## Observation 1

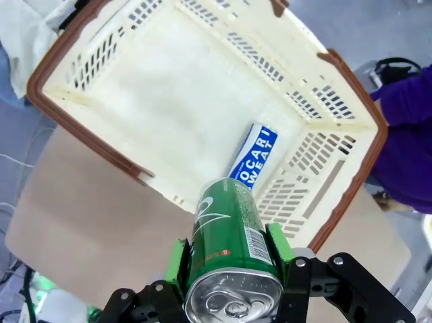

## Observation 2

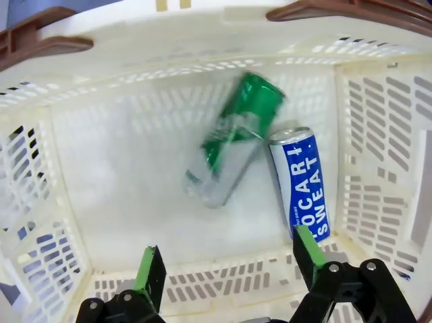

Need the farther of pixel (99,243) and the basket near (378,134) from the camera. It's pixel (99,243).
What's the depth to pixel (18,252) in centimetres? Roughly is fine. 16 cm.
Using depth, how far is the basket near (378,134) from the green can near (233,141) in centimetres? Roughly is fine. Roughly 15 cm in a straight line.
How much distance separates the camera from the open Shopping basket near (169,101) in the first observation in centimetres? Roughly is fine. I'd estimate 40 cm.
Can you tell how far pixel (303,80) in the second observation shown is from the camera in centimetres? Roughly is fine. Approximately 25 cm.
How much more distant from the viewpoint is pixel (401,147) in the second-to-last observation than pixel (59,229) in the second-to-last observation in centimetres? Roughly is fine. Something like 9 cm.
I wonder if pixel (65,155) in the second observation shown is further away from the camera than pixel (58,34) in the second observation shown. Yes.
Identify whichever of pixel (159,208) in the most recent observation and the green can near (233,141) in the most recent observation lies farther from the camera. Pixel (159,208) in the most recent observation, I'd say.
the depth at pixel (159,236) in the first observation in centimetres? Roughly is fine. Approximately 45 cm.
